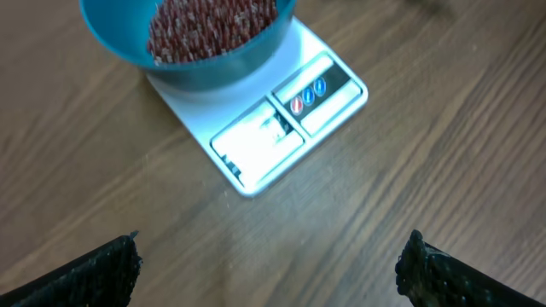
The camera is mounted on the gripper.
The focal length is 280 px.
Question: Moving forward 8cm along where it's aimed, does the hand stay short of the blue bowl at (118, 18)? Reply YES or NO.
Answer: YES

Question: The blue bowl is the target. How far do I shift sideways and vertically to align? No need to be exact. Reply in plain English.
Answer: 13cm to the left and 7cm up.

Question: Report the distance the scale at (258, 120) lies ahead of the fingertips along the gripper's heading. No need to be exact. Reply in plain English.
Answer: Approximately 17cm.

